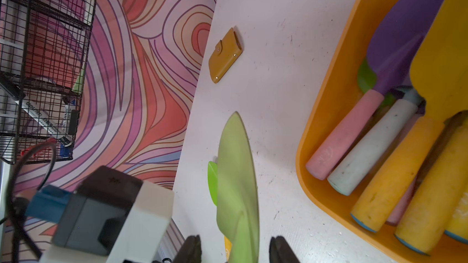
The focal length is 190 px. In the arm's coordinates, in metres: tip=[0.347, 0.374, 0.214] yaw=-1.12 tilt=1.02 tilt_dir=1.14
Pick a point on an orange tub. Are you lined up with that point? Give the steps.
Orange tub: at (335, 91)
Going straight down, the gripper lands at: (336, 221)
Gap right in the image: about 0.010 m
Gap up in the image: about 0.135 m
Image right, in the arm's axes = (cos(yaw), sin(yaw)) = (cos(-1.12), sin(-1.12)) = (0.436, -0.900)
Image up, in the arm's axes = (-sin(yaw), cos(yaw)) = (0.900, 0.436)
Move = gap right * image right + gap up * image up = 0.010 * (0.436, -0.900) + 0.135 * (0.900, 0.436) = (0.126, 0.050) m
Target = tip + move = (0.347, 0.374) + (0.126, 0.050) = (0.473, 0.424) m
Distance to move = sqrt(0.126^2 + 0.050^2) = 0.136 m
Lined up (within 0.02 m)? 0.136 >= 0.02, so no
